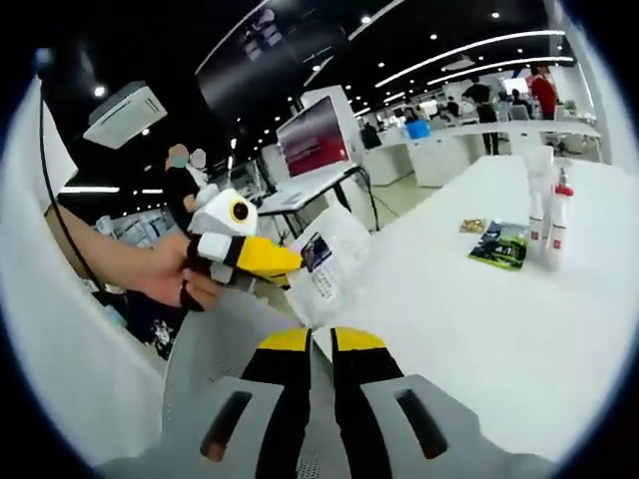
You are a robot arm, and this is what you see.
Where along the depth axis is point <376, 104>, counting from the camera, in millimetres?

4618

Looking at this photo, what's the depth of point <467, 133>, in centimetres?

190.8

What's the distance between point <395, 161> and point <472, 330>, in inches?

147.3

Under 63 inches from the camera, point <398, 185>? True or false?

false

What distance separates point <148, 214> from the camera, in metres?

3.918

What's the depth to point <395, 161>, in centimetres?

345.8

